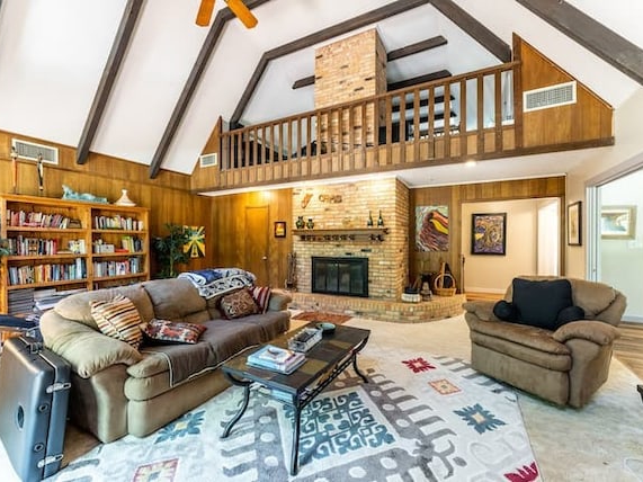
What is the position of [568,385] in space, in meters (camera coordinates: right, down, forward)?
(1.84, 1.08, 2.34)

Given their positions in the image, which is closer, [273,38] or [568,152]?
[568,152]

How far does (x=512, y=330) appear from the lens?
105 inches

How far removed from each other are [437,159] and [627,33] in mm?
1993

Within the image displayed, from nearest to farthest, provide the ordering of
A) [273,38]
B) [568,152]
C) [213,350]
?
[213,350]
[568,152]
[273,38]

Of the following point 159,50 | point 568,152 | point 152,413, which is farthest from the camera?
point 159,50

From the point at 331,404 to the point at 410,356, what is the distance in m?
1.38

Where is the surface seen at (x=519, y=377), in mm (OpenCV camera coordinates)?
(1628, 1127, 2567)

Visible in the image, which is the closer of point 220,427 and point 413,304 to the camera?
point 220,427

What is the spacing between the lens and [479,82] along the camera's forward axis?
403 cm

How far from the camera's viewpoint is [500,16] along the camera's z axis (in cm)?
373

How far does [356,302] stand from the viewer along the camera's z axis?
206 inches

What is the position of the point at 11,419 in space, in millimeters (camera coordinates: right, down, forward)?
(-1846, 1063, 1780)

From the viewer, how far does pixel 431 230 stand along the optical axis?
6143 mm

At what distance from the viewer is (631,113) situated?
3062 millimetres

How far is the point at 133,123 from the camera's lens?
511 cm

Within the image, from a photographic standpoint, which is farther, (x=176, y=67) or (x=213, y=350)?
(x=176, y=67)

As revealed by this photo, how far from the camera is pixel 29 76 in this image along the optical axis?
12.5 feet

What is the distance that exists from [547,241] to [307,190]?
519 centimetres

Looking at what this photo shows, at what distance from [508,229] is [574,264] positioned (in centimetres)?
278

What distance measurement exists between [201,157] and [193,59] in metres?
2.04

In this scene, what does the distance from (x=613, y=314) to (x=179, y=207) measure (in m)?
6.94

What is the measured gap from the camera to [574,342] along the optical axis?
234 cm
